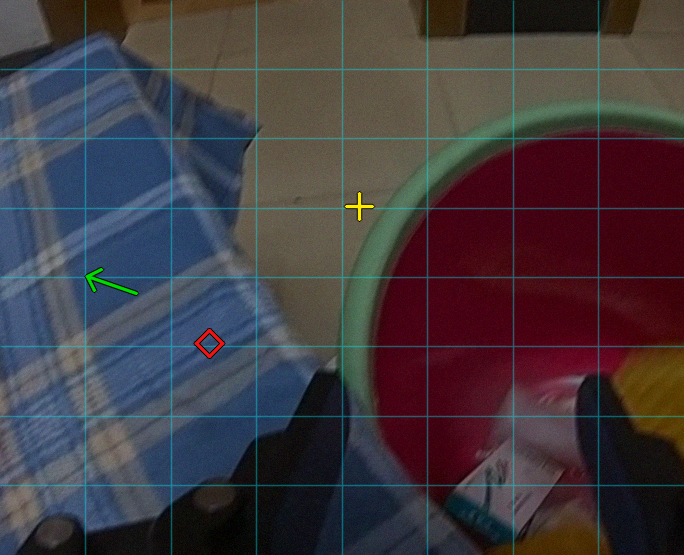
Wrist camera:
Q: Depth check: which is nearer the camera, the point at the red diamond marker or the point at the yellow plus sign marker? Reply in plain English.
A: That would be the point at the red diamond marker.
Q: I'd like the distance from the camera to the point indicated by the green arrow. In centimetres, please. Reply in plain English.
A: That's 19.5 cm.
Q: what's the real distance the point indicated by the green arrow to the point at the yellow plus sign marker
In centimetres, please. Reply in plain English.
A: About 78.5 cm apart.
